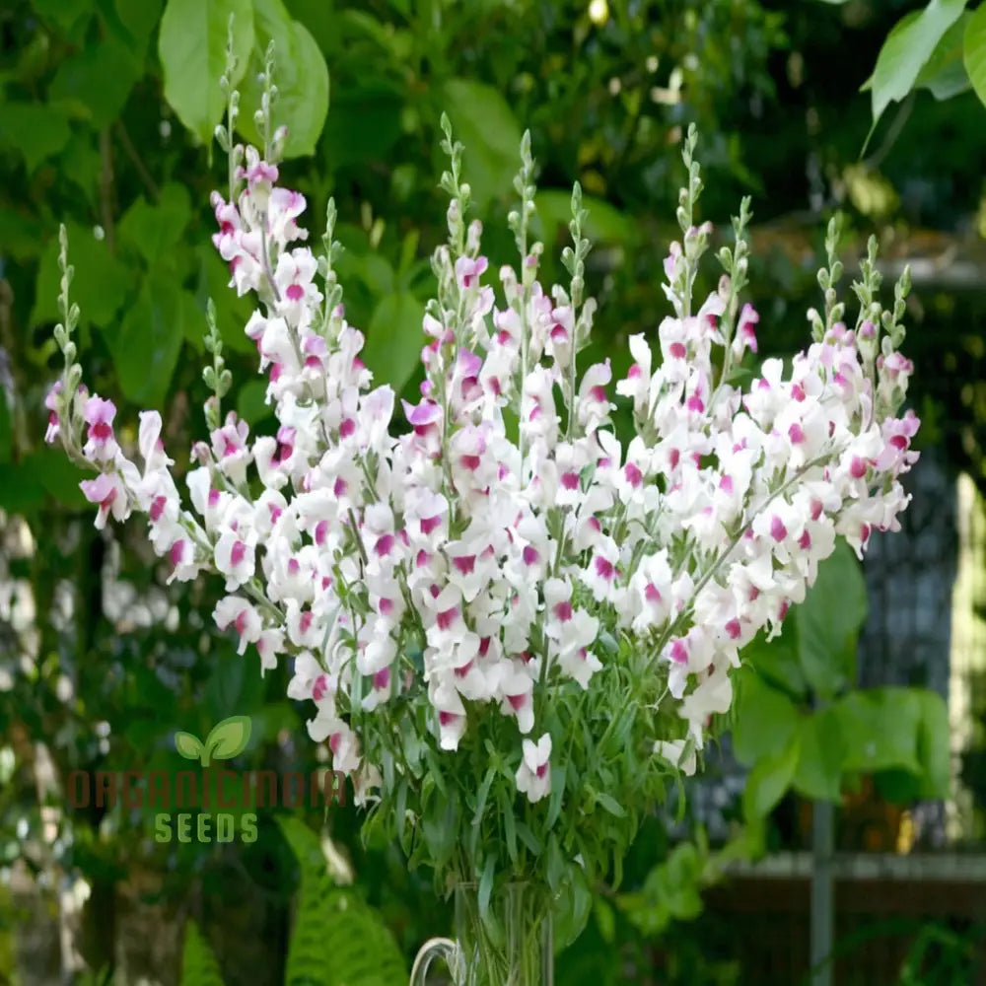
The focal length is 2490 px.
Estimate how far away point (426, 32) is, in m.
1.962
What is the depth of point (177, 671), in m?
2.212
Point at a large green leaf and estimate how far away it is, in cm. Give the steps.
Pixel: (831, 622)
Edge pixels: (821, 695), (843, 541)
Span in the image = √((843 - 821)² + (695 - 541)²) = 156 px
Actual span ≈ 12.0 cm
Depth = focal length × actual span / span in the image = 2490 × 12.0 / 156 = 191.5 cm
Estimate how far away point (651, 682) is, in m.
1.308
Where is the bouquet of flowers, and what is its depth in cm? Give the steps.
Pixel: (509, 518)
Edge pixels: (47, 435), (887, 529)
Span in the image = √((887 - 47)² + (529 - 435)²) = 845 px
Actual span ≈ 44.2 cm
Depth = focal length × actual span / span in the image = 2490 × 44.2 / 845 = 130.2 cm
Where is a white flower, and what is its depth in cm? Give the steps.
Pixel: (535, 769)
Edge pixels: (531, 802), (545, 733)
Span in the image = √((545 - 531)² + (802 - 733)²) = 70 px
Actual span ≈ 3.6 cm
Depth = focal length × actual span / span in the image = 2490 × 3.6 / 70 = 128.1 cm
